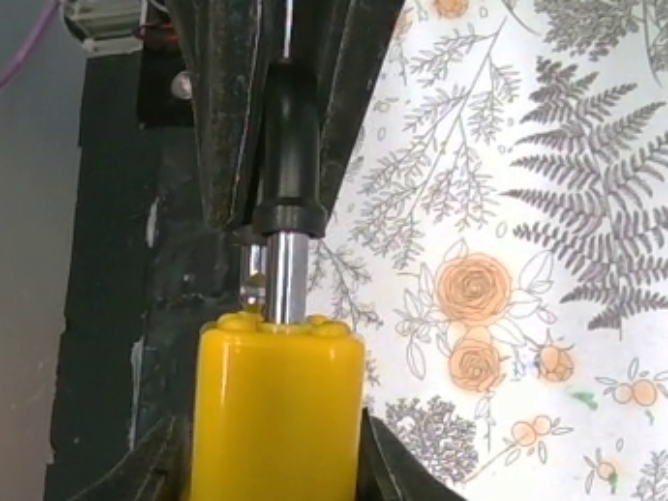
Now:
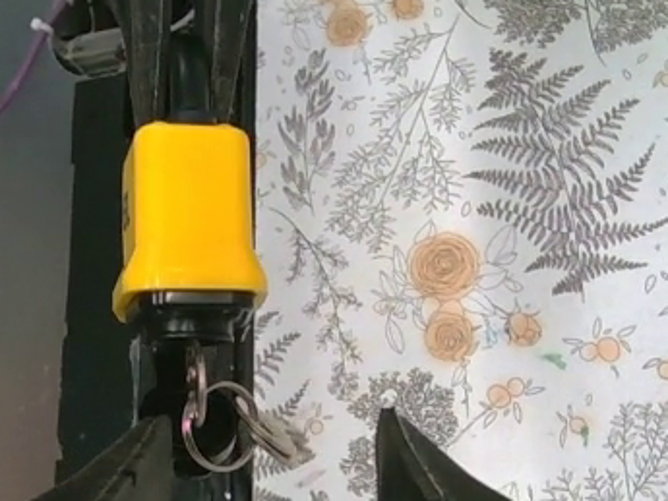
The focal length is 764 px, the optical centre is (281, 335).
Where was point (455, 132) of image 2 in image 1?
[495, 145]
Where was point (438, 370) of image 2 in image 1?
[460, 400]
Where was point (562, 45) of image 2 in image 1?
[616, 59]
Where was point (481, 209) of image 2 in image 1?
[517, 231]
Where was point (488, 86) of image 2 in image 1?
[533, 97]
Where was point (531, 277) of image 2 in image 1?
[566, 308]
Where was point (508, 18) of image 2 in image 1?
[559, 25]
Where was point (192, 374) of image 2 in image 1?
moved
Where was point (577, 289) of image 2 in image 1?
[615, 325]
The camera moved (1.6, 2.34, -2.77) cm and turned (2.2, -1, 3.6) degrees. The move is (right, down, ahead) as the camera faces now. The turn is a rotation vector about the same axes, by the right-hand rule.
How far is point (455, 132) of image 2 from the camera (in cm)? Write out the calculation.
In image 1: (495, 145)
Lens distortion: small
Corrected for the turn = (495, 145) rotated by (-2.2, 1, -3.6) degrees = (496, 162)
Disparity in x = 496 - 455 = 41 px
Pixels from centre = 496 - 281 = 215 px
Depth = (focal length * move right - pixels from centre * move ahead) / disparity = (764 * 1.6 - 215 * (-2.77)) / 41 = (1222.4 - (-595.55)) / 41 = 1817.95 / 41 = 44.3 cm
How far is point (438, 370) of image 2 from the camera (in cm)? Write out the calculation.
In image 1: (460, 400)
Lens distortion: small
Corrected for the turn = (460, 400) rotated by (-2.2, 1, -3.6) degrees = (480, 418)
Disparity in y = 418 - 370 = 48 px
Pixels from centre = 418 - 335 = 83 px
Depth = (focal length * move down - pixels from centre * move ahead) / disparity = (764 * 2.34 - 83 * (-2.77)) / 48 = (1787.76 - (-229.91)) / 48 = 2017.67 / 48 = 42.0 cm
